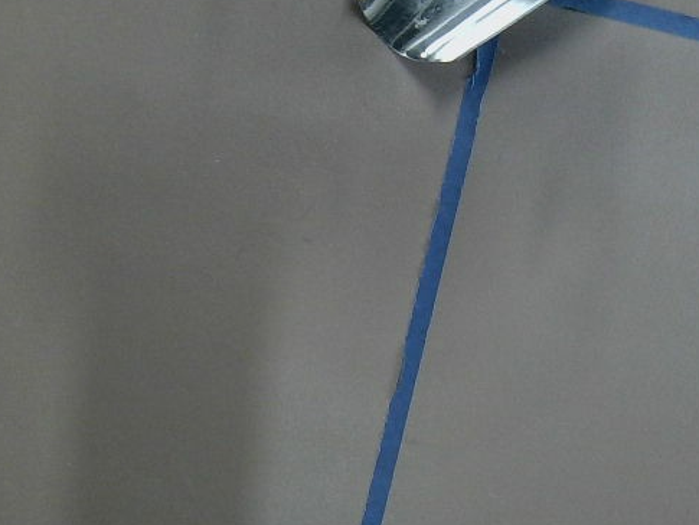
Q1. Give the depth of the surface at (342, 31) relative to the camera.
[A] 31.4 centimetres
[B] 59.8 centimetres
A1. [A] 31.4 centimetres

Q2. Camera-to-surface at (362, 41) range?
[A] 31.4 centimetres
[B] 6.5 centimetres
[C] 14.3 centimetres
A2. [A] 31.4 centimetres

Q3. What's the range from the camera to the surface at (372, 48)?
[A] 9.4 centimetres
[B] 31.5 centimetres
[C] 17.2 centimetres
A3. [B] 31.5 centimetres

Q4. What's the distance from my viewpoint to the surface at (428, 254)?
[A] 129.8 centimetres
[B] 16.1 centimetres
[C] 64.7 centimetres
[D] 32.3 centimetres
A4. [D] 32.3 centimetres

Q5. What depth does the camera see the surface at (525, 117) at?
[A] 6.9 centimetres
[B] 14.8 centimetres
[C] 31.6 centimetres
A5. [C] 31.6 centimetres

